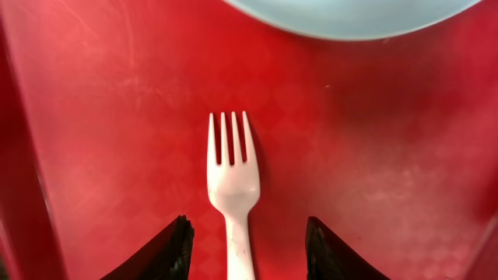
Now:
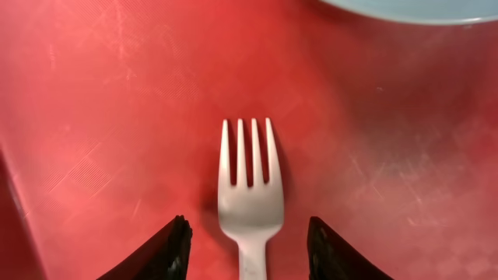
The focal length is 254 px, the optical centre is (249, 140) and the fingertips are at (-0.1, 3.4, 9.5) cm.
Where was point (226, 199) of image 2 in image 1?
[213, 176]
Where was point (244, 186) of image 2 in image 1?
[227, 164]
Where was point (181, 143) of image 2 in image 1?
[177, 133]
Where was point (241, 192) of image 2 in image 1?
[225, 170]
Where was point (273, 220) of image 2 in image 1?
[252, 193]
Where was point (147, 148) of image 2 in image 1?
[151, 138]
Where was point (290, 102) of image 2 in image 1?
[261, 98]
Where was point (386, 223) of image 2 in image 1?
[345, 198]
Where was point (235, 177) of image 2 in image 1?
[220, 158]
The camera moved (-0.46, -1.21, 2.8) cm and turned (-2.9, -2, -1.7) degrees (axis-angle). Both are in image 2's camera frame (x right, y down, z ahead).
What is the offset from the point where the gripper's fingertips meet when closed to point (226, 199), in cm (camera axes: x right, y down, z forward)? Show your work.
Same point in image 1: (213, 176)
Lens distortion: small
With the camera's turn undone = (213, 176) rotated by (2.9, 2, 1.7) degrees = (221, 162)
Shift in y = 162 - 199 = -37 px
Pixels from centre = 162 - 140 = 22 px
Depth = (focal length · move down - pixels from centre · move ahead) / shift = (254 · (-1.21) - 22 · 2.8) / (-37) = (-307.34 - 61.6) / (-37) = -368.94 / (-37) = 10.0 cm
Right of the camera = (x - centre x) · depth / focal length = (226 - 249) · 10.0 / 254 = -0.9 cm
Down from the camera = (y - centre y) · depth / focal length = (199 - 140) · 10.0 / 254 = 2.3 cm
From the fingertips = (right, down, depth) - fingertips = (-0.9, 2.3, 10.0) - (-0.1, 3.4, 9.5) = (-0.8, -1.1, 0.5) cm
Would closing now pinch that exact spot? maybe
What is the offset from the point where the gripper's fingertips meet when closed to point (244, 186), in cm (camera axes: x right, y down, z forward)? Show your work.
Same point in image 1: (227, 164)
Lens distortion: small
With the camera's turn undone = (227, 164) rotated by (2.9, 2, 1.7) degrees = (235, 151)
Shift in y = 151 - 186 = -35 px
Pixels from centre = 151 - 140 = 11 px
Depth = (focal length · move down - pixels from centre · move ahead) / shift = (254 · (-1.21) - 11 · 2.8) / (-35) = (-307.34 - 30.8) / (-35) = -338.14 / (-35) = 9.7 cm
Right of the camera = (x - centre x) · depth / focal length = (244 - 249) · 9.7 / 254 = -0.2 cm
Down from the camera = (y - centre y) · depth / focal length = (186 - 140) · 9.7 / 254 = 1.8 cm
From the fingertips = (right, down, depth) - fingertips = (-0.2, 1.8, 9.7) - (-0.1, 3.4, 9.5) = (-0.1, -1.6, 0.2) cm
Would closing now pinch that exact spot? maybe
